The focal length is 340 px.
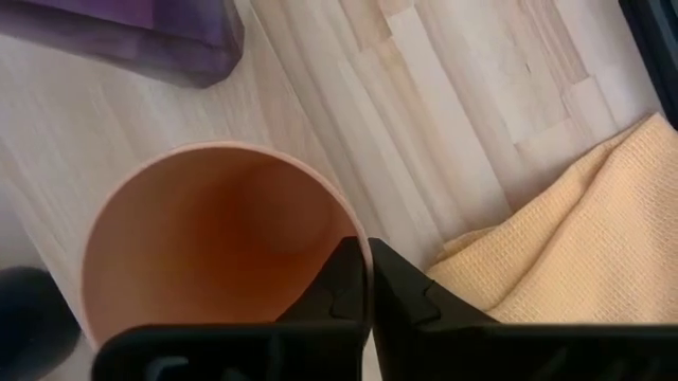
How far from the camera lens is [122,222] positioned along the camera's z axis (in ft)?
0.329

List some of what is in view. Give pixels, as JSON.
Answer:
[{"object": "small orange cup", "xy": [217, 243]}]

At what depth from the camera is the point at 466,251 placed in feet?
0.760

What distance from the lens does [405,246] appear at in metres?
0.262

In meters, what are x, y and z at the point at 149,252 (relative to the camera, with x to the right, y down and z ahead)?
(-0.064, 0.020, 0.116)

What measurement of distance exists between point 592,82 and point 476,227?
0.449ft

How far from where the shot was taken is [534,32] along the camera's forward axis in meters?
0.247

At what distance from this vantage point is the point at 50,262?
0.728ft

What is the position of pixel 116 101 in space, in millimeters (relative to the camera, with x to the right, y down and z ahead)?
(-139, -58, 213)

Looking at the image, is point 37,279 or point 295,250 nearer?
point 295,250

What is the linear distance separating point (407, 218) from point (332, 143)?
0.263 feet

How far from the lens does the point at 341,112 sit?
0.829 feet

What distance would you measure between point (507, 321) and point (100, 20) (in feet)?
0.838

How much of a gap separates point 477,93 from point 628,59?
11.4 cm

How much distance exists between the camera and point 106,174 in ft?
0.712

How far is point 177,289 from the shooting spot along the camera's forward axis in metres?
0.122

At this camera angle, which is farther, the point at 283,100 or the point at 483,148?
the point at 483,148
